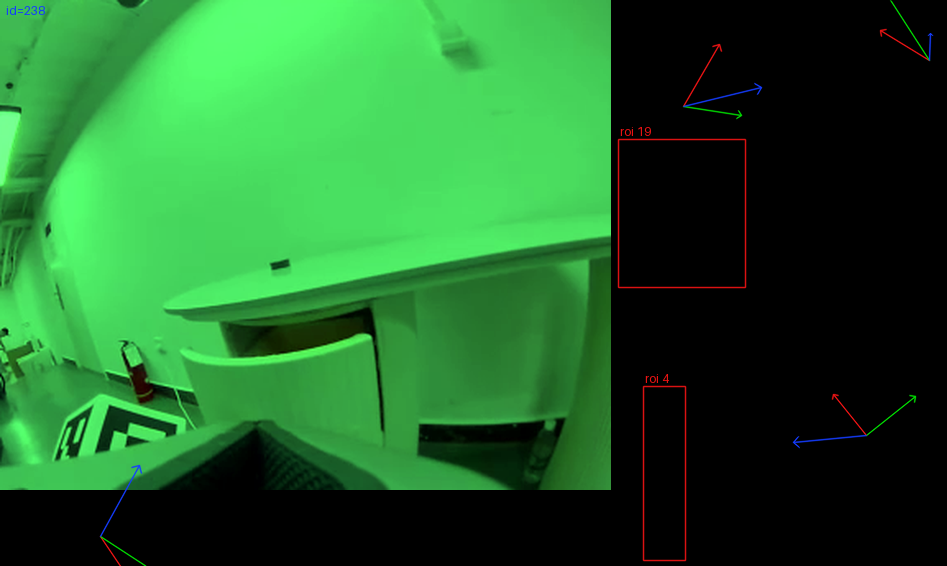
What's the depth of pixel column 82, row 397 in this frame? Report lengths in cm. 138.6cm
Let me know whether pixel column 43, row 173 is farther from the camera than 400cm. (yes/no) no
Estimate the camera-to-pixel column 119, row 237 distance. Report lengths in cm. 133.8cm
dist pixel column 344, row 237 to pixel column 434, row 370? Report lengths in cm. 54.5cm
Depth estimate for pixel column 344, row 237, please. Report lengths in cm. 84.9cm
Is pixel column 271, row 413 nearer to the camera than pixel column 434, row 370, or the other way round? pixel column 271, row 413
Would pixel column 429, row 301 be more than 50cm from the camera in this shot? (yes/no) yes
